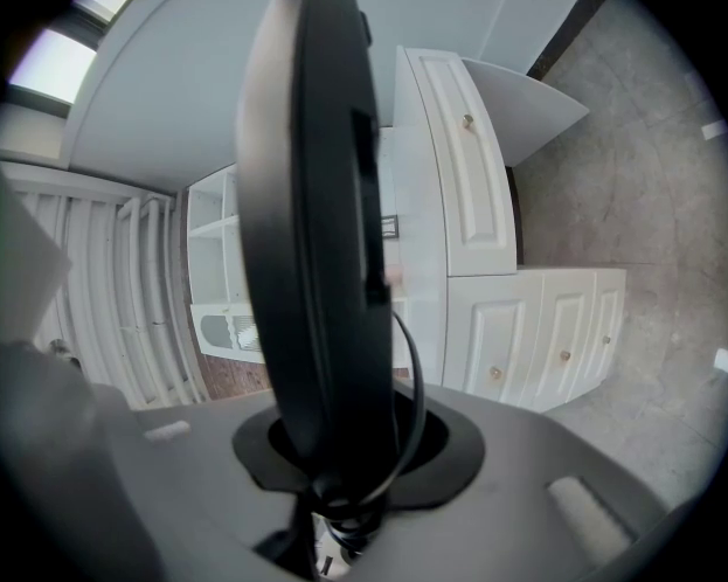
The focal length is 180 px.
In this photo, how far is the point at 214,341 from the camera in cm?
75.2

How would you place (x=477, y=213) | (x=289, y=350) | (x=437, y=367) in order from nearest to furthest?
1. (x=289, y=350)
2. (x=477, y=213)
3. (x=437, y=367)

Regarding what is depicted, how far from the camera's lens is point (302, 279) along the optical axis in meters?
0.04

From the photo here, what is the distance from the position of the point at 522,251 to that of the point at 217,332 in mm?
1697

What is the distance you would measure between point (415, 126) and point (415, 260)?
33.3 centimetres

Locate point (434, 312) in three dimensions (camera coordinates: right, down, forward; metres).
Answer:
(0.134, 0.042, 0.326)

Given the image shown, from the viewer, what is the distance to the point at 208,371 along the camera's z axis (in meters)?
1.18

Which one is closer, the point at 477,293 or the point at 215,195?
the point at 477,293

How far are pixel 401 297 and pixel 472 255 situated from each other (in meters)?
0.38

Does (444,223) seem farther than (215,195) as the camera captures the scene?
No

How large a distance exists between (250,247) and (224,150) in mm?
1485

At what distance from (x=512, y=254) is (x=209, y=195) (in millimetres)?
1403

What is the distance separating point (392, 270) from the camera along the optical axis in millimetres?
720

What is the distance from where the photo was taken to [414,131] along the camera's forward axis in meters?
0.32

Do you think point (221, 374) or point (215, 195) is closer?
point (215, 195)

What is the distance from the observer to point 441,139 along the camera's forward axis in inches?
9.82

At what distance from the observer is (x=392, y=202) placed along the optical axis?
782 millimetres

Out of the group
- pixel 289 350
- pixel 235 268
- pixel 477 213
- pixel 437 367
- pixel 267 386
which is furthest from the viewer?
pixel 267 386

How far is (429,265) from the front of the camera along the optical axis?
343 mm

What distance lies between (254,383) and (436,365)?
138.5 centimetres

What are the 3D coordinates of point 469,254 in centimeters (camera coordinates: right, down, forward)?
(17.8, -6.2, 27.1)

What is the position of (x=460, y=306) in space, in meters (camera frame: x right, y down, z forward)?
(0.168, 0.028, 0.285)

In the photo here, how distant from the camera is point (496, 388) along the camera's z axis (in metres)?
0.30
